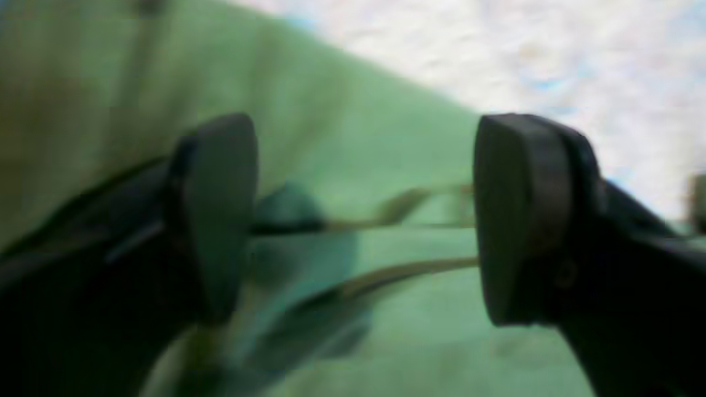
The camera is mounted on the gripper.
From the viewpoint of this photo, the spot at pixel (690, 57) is 15 in away.
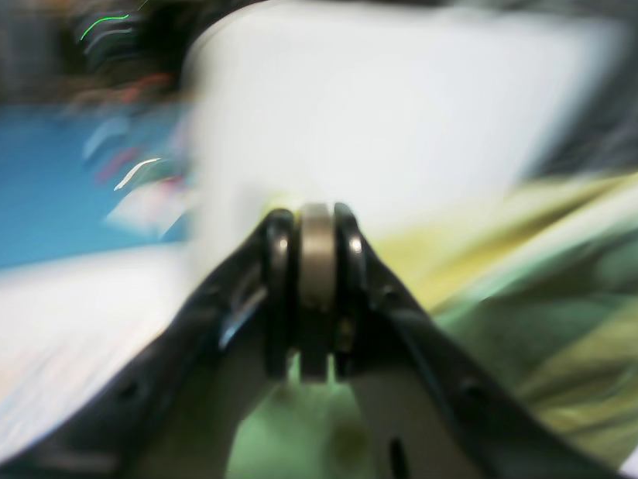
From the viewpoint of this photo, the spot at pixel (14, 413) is 21 in away.
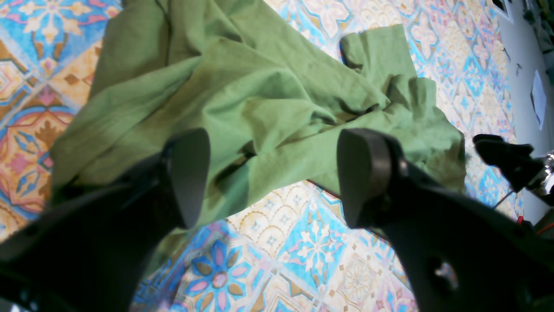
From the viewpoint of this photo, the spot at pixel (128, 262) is 3 in away.
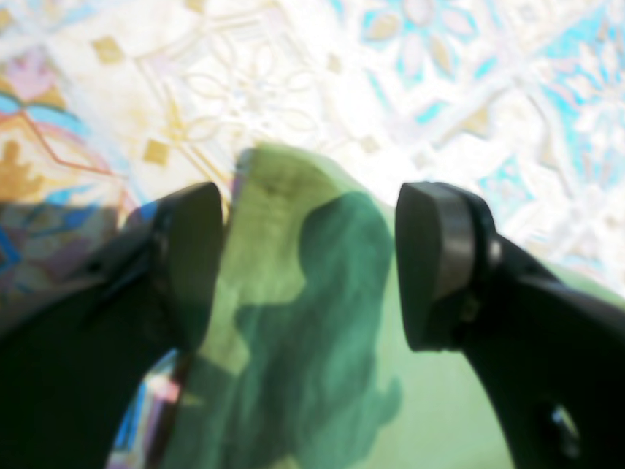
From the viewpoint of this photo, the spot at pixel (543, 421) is 3 in away.
